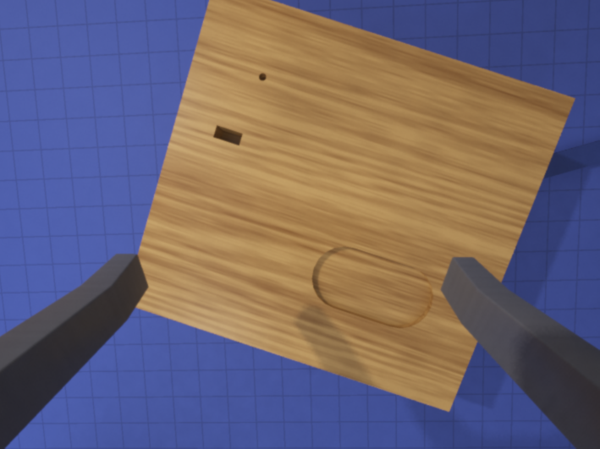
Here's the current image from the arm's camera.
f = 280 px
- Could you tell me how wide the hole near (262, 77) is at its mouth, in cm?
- approx. 0.4 centimeters
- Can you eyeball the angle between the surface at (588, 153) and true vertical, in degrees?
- approx. 90°
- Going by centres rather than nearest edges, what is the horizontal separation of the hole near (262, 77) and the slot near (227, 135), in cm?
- approx. 3.7 centimeters
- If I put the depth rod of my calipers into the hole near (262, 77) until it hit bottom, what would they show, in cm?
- approx. 0.5 centimeters
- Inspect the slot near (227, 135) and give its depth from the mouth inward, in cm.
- approx. 1.3 centimeters
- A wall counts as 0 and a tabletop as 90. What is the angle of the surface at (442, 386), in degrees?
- approx. 90°
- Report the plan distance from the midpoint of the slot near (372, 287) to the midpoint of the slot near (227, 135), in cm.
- approx. 11.9 centimeters
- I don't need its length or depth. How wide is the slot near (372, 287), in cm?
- approx. 3.7 centimeters
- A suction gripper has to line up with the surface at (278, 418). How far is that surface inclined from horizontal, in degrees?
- approx. 0°
